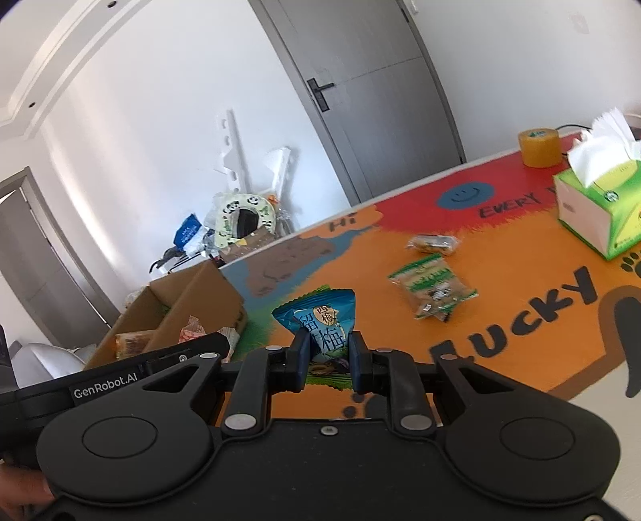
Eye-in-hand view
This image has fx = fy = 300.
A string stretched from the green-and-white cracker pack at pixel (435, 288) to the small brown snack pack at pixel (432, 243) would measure 3.3 inches.
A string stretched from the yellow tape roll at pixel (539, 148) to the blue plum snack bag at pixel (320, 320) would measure 18.0 inches.
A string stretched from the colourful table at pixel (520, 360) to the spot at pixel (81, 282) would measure 118.6 inches.
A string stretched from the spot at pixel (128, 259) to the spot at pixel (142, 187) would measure 28.0 inches.
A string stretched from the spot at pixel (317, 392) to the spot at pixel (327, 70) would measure 71.4 inches.
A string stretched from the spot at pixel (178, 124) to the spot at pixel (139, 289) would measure 60.5 inches.
